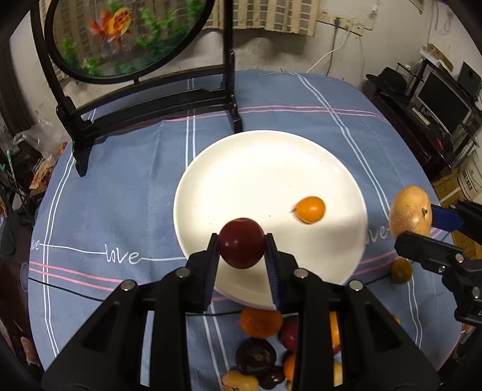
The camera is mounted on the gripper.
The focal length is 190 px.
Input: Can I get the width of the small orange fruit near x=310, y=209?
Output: Approximately 3.8 centimetres.
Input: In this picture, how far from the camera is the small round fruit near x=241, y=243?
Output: Approximately 10.4 centimetres.
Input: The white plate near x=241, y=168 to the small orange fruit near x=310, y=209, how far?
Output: Approximately 11.8 centimetres.
